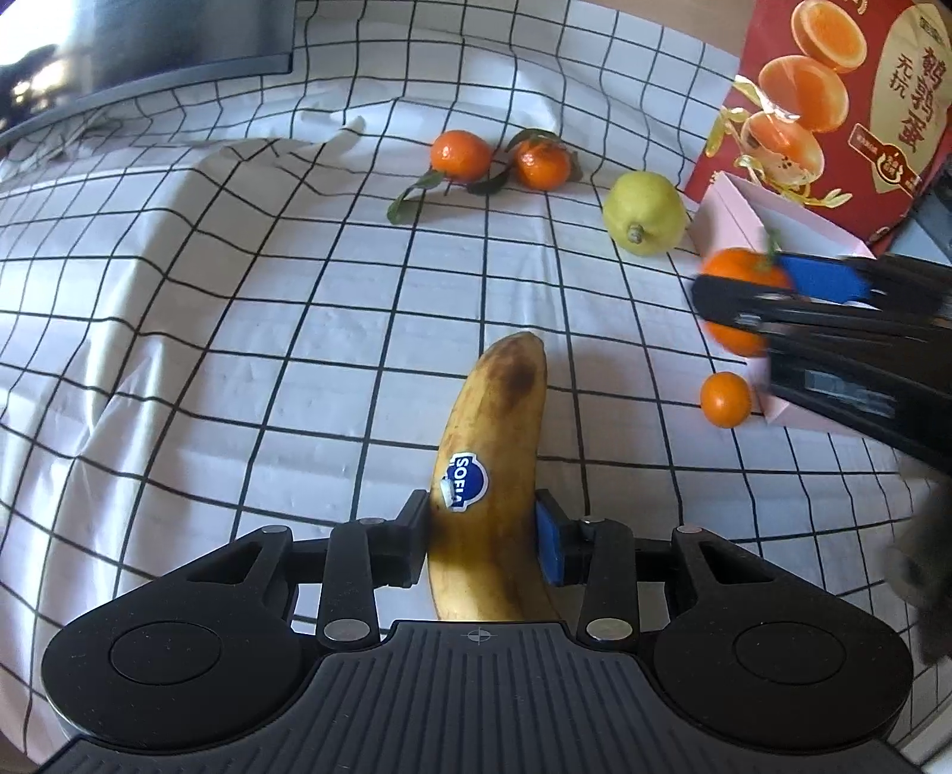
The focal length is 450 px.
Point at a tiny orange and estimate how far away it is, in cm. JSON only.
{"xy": [725, 400], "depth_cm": 20.0}
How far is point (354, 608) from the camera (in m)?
0.065
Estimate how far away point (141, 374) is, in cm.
17.5
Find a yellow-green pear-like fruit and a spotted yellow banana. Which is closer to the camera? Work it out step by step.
Yellow-green pear-like fruit: at (643, 213), depth ≈ 25.4 cm
Spotted yellow banana: at (497, 476), depth ≈ 13.6 cm
Depths: 13.6 < 25.4
Closer to the camera: spotted yellow banana
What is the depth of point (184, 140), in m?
0.305
